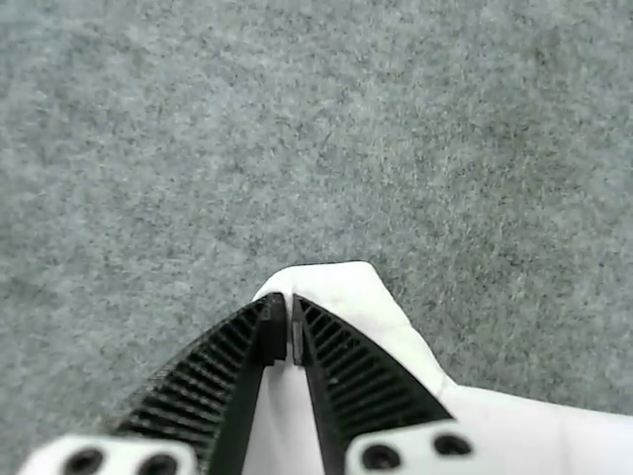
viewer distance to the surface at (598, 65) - 6.0 inches
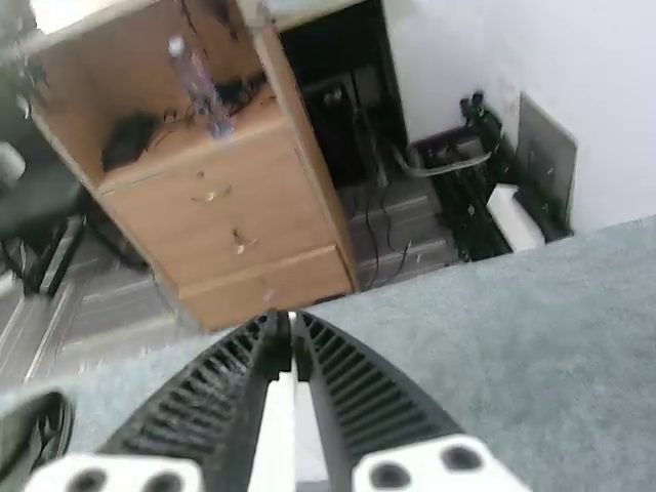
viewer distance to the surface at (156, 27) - 40.4 inches
